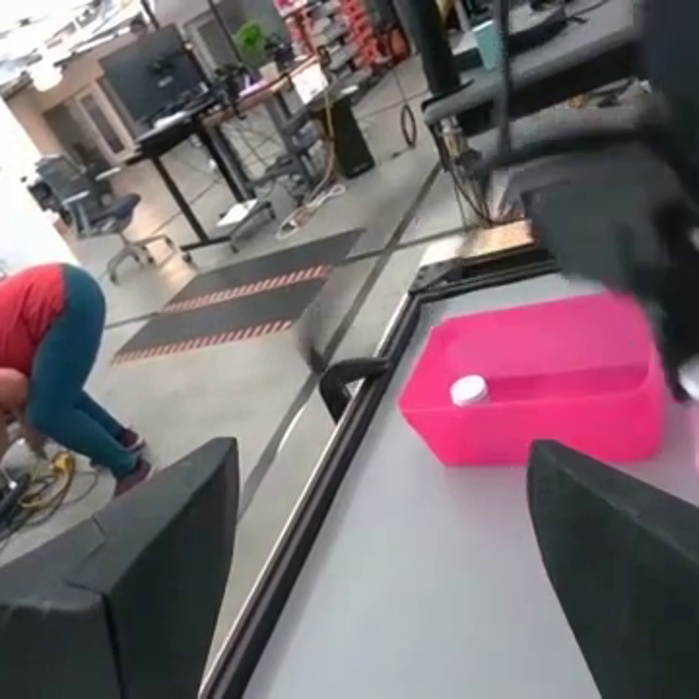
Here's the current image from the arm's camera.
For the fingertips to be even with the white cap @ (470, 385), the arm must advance 0.344 m.
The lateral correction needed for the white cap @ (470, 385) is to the right.
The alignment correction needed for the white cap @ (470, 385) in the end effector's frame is 0.097 m right and 0.129 m down.
